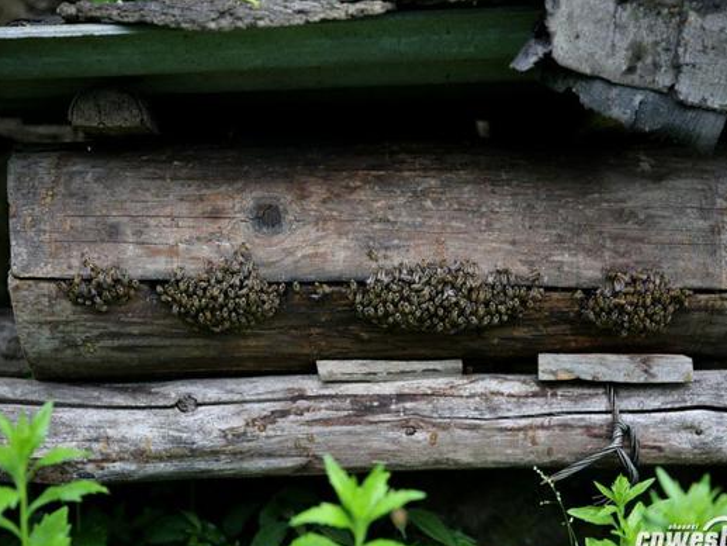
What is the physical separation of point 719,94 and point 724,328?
0.86 meters

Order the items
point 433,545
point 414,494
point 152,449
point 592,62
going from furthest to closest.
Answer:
1. point 433,545
2. point 152,449
3. point 592,62
4. point 414,494

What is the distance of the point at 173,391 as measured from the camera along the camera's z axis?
300cm

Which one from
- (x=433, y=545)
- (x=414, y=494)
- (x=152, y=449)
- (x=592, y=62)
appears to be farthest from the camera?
(x=433, y=545)

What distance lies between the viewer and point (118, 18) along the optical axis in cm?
245

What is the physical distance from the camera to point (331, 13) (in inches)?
93.7

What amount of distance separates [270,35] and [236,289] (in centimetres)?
77

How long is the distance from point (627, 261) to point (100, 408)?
1.74 m

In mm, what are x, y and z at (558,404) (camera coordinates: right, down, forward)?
(625, 421, 2965)

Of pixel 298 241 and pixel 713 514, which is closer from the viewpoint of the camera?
pixel 713 514

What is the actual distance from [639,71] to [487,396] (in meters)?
1.10

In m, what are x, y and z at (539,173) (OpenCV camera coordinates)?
(0.57, -0.32, 3.02)

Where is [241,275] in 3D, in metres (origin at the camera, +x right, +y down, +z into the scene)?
(-0.38, 0.01, 2.87)

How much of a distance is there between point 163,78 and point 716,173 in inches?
71.2

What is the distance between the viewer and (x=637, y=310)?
114 inches

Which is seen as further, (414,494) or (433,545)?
(433,545)

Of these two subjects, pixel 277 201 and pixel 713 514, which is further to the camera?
pixel 277 201

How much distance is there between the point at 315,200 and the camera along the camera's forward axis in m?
2.95

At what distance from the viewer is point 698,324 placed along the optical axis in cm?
300

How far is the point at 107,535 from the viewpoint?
3.41 meters

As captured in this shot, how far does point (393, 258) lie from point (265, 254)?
399mm

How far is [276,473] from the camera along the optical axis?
295 centimetres

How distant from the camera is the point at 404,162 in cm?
303
